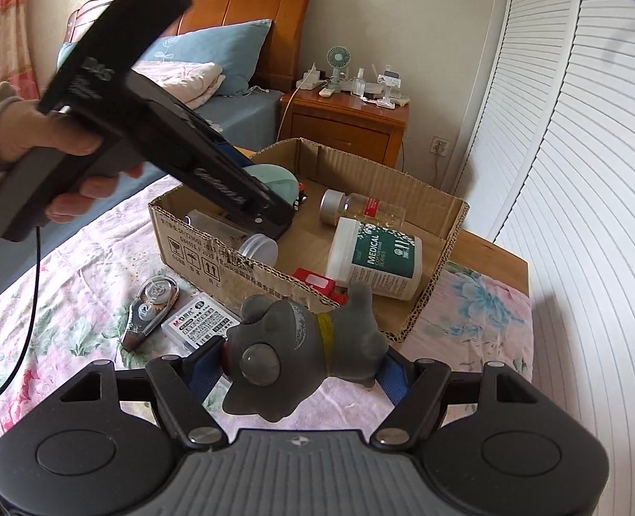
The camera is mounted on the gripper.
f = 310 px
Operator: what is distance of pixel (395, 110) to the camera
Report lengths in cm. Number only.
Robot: 114.0
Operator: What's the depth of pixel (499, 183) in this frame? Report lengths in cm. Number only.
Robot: 87.5
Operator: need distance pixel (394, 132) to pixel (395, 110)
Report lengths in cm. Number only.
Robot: 15.1
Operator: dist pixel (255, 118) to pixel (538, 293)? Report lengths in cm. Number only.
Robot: 98.3
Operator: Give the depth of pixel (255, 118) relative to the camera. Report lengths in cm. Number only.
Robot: 101.4
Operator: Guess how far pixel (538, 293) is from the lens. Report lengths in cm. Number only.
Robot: 47.6
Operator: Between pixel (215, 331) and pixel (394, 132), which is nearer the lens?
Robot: pixel (215, 331)
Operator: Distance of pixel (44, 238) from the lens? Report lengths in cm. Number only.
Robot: 43.2
